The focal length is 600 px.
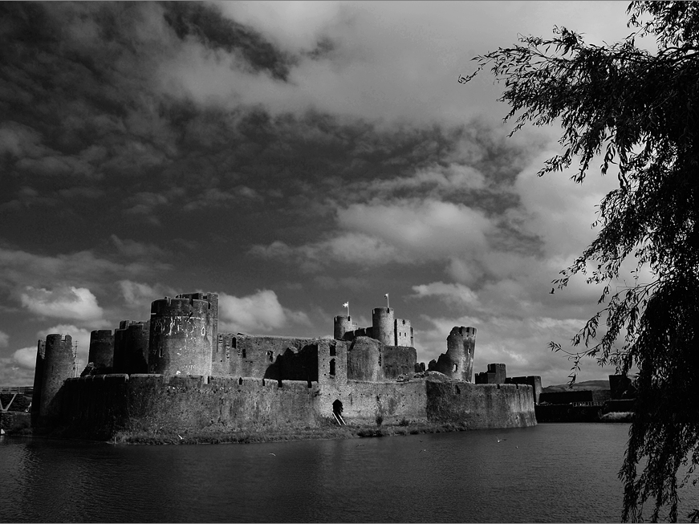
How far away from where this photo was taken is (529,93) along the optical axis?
10866mm

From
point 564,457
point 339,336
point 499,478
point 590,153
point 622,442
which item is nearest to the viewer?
point 590,153

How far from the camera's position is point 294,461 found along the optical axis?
27468mm

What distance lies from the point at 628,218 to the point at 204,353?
1321 inches

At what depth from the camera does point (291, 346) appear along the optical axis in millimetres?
51657

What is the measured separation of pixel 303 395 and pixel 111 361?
59.6 feet

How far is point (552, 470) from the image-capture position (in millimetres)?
26072

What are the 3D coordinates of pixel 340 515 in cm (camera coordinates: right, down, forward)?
(-24, 692, 1641)

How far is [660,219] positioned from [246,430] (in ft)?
105

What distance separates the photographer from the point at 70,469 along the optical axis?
23.4 meters

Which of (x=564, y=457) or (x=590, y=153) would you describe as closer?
(x=590, y=153)

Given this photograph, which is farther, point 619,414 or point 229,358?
point 619,414

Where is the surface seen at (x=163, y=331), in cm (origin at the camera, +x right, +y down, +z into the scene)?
(-1200, 445, 3879)

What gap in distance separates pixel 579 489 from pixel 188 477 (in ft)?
45.9

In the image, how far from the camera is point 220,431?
1435 inches

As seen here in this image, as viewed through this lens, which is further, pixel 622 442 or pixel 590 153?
pixel 622 442

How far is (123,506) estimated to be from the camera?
17018 millimetres

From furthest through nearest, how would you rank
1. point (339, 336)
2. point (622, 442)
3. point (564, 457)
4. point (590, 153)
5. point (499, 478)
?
point (339, 336), point (622, 442), point (564, 457), point (499, 478), point (590, 153)

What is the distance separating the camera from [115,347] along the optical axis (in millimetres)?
48165

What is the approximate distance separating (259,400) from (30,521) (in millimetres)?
24467

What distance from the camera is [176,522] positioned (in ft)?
50.0

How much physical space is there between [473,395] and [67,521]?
44.7 metres

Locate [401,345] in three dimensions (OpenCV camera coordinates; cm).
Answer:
(569, 913, 6575)
